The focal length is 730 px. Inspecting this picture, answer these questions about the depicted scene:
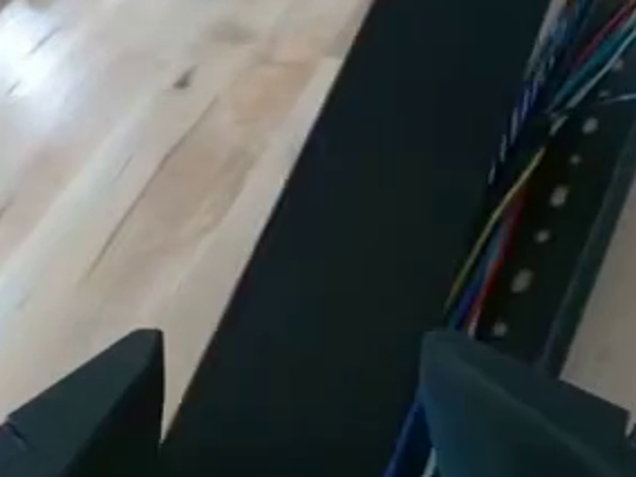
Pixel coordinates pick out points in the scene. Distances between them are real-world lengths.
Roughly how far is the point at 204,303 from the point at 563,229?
0.498ft

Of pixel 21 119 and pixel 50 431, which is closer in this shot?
pixel 50 431

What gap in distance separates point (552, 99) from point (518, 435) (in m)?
0.313

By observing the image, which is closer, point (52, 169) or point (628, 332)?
point (628, 332)

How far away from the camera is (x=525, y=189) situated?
0.330 metres

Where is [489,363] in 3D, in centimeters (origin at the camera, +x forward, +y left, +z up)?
(9.5, -2.1, -1.6)

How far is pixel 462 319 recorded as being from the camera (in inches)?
10.97

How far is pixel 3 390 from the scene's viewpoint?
280 mm

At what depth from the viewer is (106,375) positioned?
0.085 metres

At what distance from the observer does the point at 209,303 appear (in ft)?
0.993

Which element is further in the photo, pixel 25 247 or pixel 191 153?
pixel 191 153

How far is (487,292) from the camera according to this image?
293mm

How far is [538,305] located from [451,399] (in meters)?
0.204

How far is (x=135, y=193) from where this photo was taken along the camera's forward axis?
13.91 inches

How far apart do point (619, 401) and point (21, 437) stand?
237 millimetres

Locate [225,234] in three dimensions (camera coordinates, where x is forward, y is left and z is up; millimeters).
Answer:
(329, 43, 2)

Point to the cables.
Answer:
(536, 122)

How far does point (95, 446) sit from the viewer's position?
0.068 metres
